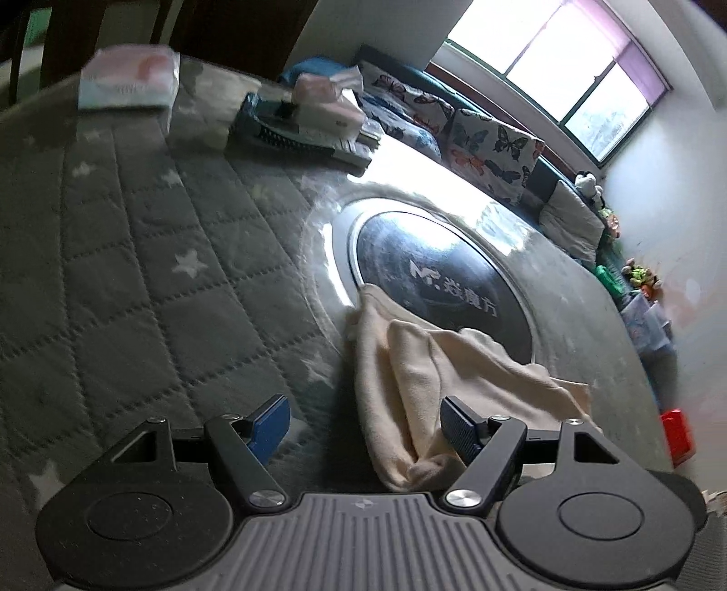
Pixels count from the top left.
Need the closer of the point at column 523, row 350 and the point at column 552, row 107 to the camera.
point at column 523, row 350
Would you say the point at column 290, row 458 or the point at column 301, row 110 is farther from the camera?
point at column 301, row 110
Tell me: the point at column 241, row 403 or the point at column 385, row 187, which is nearer the camera?
point at column 241, row 403
What depth would a depth sensor at the camera report for the point at column 358, row 77 (inches)? Just the number.
14.6
Measure the point at column 301, row 110 to the point at column 358, row 77, straight line. (Unit: inches) Just the number.
3.9
